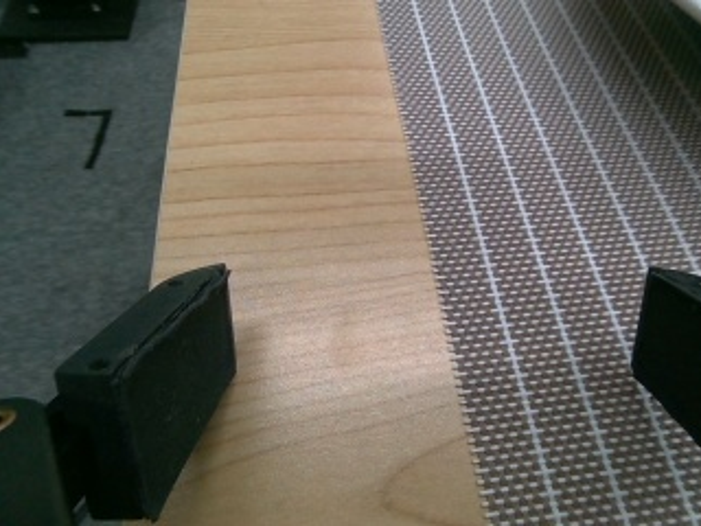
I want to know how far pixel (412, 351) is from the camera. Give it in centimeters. Approximately 10.2 cm.
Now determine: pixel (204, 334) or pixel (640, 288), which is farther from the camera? Pixel (640, 288) lies farther out.
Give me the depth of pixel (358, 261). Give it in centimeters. Around 11.3 cm.
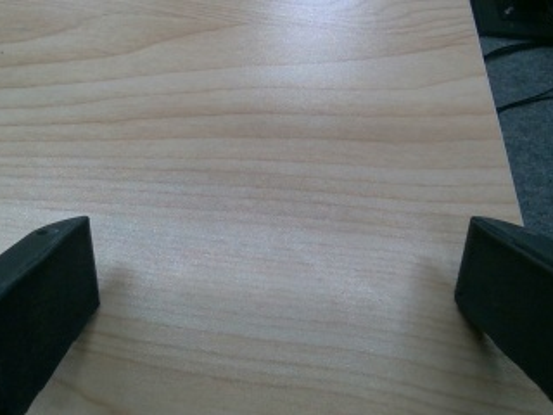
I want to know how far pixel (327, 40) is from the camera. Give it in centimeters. Approximately 16.1 cm.
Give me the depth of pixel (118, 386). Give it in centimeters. Around 9.8 cm.
